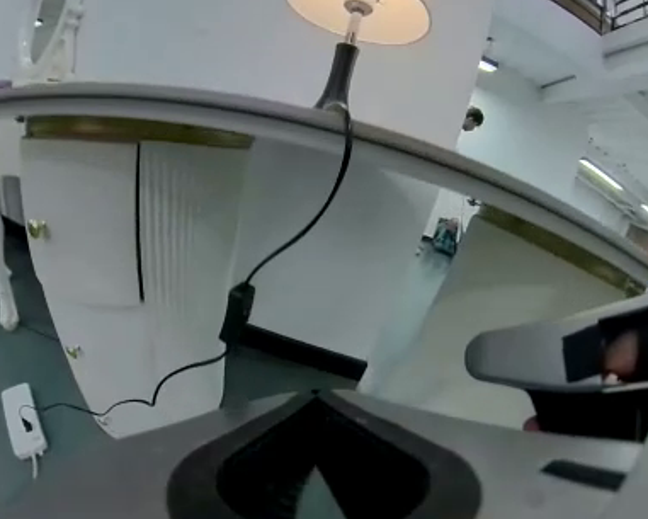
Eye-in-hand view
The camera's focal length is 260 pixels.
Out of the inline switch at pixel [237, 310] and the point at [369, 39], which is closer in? inline switch at pixel [237, 310]
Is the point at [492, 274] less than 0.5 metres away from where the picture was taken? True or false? True
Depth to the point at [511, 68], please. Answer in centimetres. 244.3
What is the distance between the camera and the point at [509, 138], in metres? 2.817
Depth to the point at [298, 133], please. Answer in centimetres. 19.1
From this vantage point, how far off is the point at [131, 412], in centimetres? 40.2
